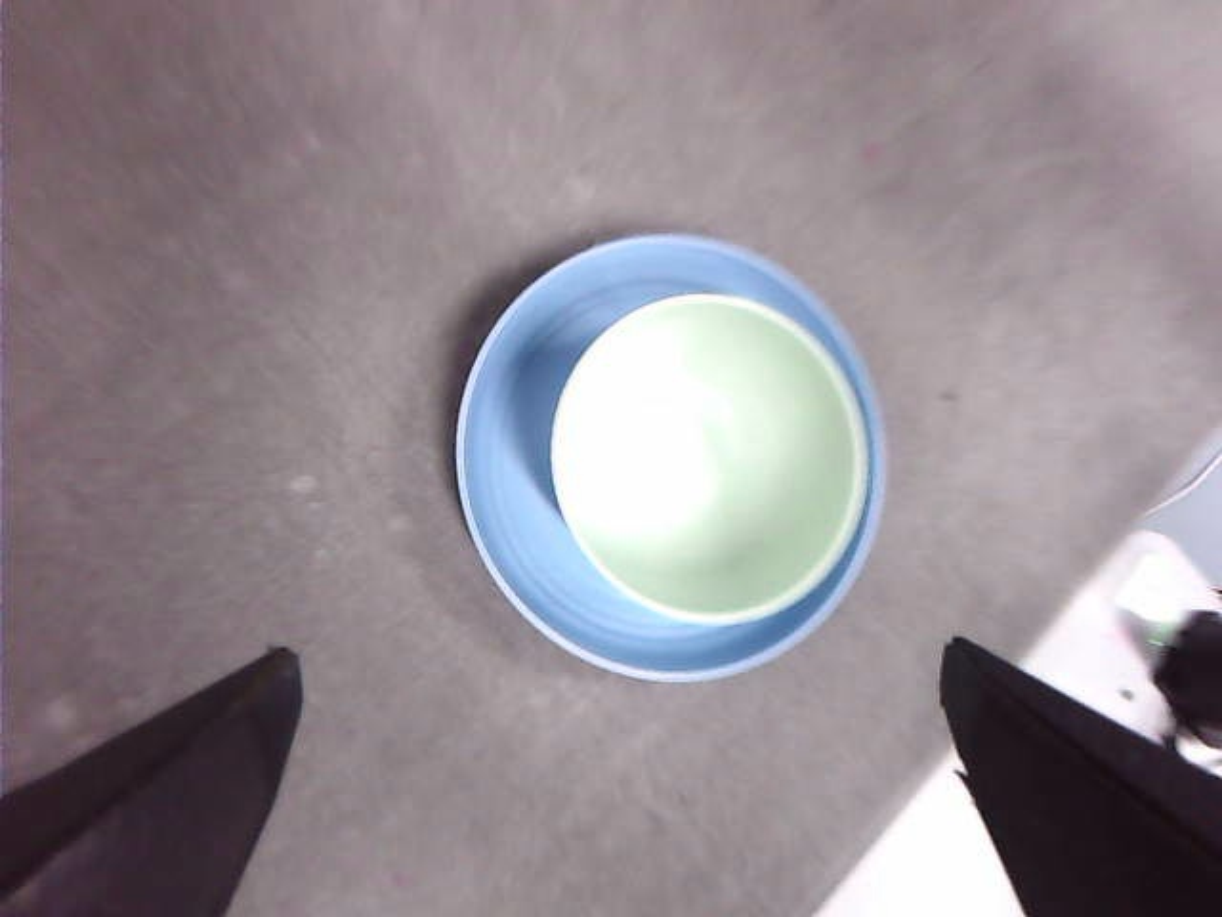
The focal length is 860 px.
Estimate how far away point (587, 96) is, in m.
0.42
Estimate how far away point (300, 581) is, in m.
0.37
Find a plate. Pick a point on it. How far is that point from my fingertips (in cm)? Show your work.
Where the fingertips would meet: at (632, 667), depth ≈ 12.3 cm
Plate: at (512, 459), depth ≈ 38.7 cm
Ahead = object depth − fingertip depth = 38.7 − 12.3 = 26.4 cm
Right of the fingertips ≈ -5.1 cm
Down from the fingertips ≈ -3.0 cm
Straight-line distance = √(ahead² + right² + down²) = √(26.4² + (-5.1)² + (-3.0)²) = 27.1 cm
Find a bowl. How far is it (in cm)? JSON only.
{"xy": [711, 453], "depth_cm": 41.2}
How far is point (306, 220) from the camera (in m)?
0.38
